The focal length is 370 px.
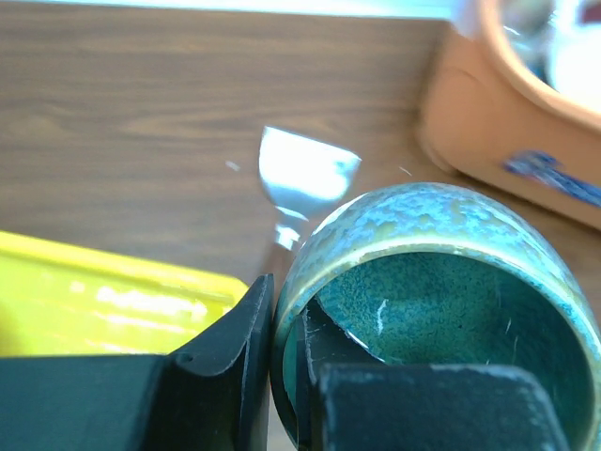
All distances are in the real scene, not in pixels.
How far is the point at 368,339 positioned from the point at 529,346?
0.200ft

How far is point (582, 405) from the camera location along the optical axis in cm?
10.2

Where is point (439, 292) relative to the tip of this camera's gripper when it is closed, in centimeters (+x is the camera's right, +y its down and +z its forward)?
(6.5, 0.3, 0.8)

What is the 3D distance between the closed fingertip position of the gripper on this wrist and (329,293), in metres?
0.018

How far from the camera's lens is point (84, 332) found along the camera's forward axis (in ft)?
1.047

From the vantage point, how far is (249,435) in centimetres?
8.0

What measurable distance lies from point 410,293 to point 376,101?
12.97 inches

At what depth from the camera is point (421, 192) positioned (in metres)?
0.118

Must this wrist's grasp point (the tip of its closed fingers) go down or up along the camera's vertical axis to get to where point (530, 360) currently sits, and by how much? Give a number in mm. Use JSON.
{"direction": "down", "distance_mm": 24}

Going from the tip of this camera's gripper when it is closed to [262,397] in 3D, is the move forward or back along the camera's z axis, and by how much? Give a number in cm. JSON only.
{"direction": "back", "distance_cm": 4.3}

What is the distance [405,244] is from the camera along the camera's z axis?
0.095 m

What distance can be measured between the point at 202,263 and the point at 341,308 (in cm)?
22.9

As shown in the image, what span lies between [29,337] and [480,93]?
1.425 ft

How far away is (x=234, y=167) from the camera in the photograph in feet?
1.261

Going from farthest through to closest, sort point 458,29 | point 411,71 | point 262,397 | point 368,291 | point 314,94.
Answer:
point 411,71
point 314,94
point 458,29
point 368,291
point 262,397

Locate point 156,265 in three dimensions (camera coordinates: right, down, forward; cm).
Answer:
(-11.8, 2.9, 28.6)

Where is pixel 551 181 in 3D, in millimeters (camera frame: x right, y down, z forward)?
(235, -45, 347)

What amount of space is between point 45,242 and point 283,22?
357mm

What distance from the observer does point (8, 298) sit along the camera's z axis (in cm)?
31.7

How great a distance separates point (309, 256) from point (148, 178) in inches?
11.97

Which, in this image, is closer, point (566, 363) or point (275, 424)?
point (566, 363)

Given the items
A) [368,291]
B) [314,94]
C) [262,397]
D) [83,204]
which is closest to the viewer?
[262,397]

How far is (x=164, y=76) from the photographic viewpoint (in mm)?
403

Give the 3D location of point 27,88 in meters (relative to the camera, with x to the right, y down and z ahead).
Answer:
(-0.290, -0.145, 0.376)

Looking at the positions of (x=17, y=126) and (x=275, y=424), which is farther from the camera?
(x=17, y=126)

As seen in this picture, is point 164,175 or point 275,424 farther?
point 164,175

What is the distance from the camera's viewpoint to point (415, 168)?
415 millimetres
